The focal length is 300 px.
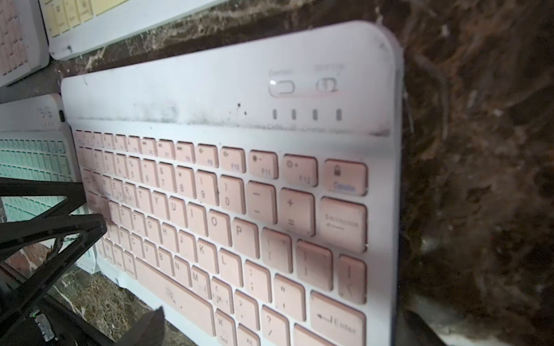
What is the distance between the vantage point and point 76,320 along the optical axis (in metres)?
0.349

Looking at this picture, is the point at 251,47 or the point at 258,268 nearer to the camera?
the point at 251,47

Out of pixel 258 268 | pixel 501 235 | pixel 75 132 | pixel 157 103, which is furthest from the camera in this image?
pixel 75 132

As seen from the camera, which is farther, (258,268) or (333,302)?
(258,268)

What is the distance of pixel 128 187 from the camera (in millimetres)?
191

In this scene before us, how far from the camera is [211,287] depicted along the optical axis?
0.519 ft

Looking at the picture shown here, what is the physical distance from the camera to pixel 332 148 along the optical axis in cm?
9.7

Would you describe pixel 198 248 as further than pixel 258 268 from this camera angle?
Yes

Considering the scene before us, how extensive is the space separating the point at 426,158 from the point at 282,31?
2.64 inches

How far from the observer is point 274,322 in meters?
0.134

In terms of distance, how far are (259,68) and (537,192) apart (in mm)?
92

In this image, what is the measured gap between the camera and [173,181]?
15.8 cm

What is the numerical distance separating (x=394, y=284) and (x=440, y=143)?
0.044 metres

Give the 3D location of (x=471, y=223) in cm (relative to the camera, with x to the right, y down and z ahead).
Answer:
(5.9, 1.4, 9.4)

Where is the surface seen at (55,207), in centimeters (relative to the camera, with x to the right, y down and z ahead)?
(-17.4, 2.5, 23.6)

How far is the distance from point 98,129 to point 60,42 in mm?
68

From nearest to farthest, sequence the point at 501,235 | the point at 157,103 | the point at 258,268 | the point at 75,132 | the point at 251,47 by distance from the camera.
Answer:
the point at 501,235 < the point at 251,47 < the point at 258,268 < the point at 157,103 < the point at 75,132

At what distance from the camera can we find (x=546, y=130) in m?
0.078

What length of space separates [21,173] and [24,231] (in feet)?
0.665

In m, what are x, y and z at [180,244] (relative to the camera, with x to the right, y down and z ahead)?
(-0.053, 0.036, 0.167)

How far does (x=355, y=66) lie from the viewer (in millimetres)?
88

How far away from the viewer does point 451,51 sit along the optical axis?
8.4 cm

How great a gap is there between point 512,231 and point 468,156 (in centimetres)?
2.3
